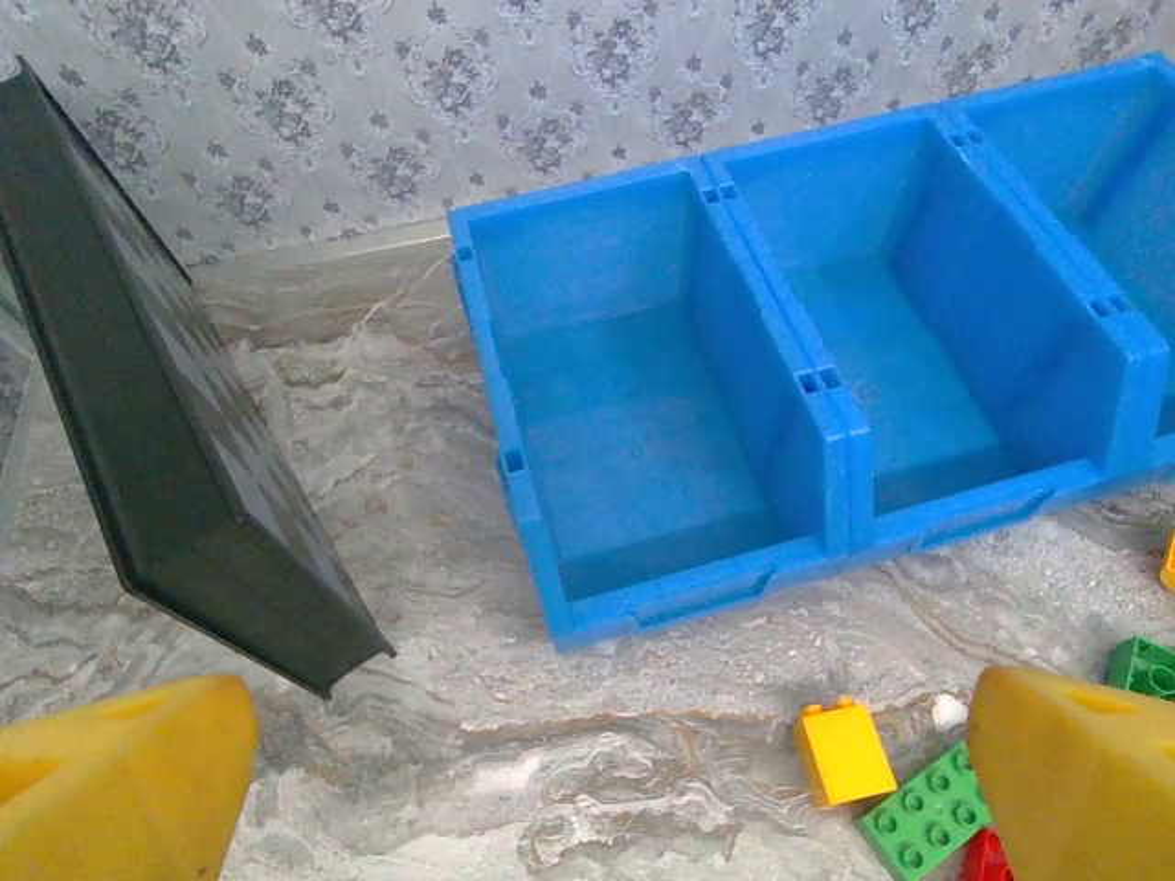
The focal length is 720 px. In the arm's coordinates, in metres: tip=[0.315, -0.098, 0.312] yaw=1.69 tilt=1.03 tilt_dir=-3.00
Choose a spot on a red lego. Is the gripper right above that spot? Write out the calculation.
Red lego: pixel (981, 854)
Spot straight below the gripper: (634, 855)
Offset right in the picture ≈ 0.155 m
Offset up in the picture ≈ 0.000 m
Picture right, in the arm's axes = (cos(yaw), sin(yaw)) = (cos(1.69), sin(1.69)) = (-0.119, 0.993)
Picture up, in the arm's axes = (-sin(yaw), cos(yaw)) = (-0.993, -0.119)
Move = offset right × picture right + offset up × picture up = 0.155 × (-0.119, 0.993) + 0.000 × (-0.993, -0.119) = (-0.018, 0.154) m
Target = tip + move = (0.315, -0.098) + (-0.018, 0.154) = (0.297, 0.056) m
Length of the move = √((-0.018)² + 0.154²) = 0.155 m
Lined up (within 0.02 m)? 0.155 ≥ 0.02, so no
